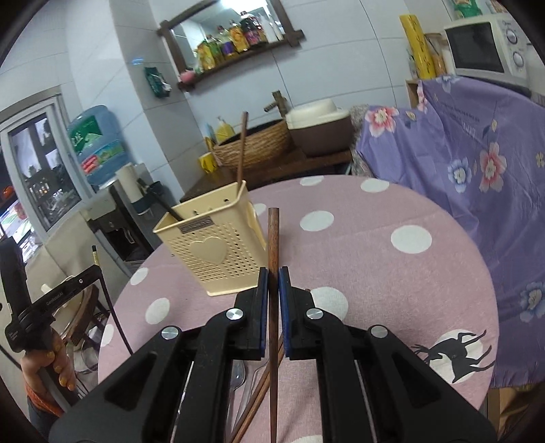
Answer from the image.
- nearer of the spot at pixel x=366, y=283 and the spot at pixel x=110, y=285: The spot at pixel x=366, y=283.
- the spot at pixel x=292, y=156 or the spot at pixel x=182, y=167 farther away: The spot at pixel x=182, y=167.
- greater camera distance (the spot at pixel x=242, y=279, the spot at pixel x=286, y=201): The spot at pixel x=286, y=201.
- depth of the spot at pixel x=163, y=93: 83.3 cm.
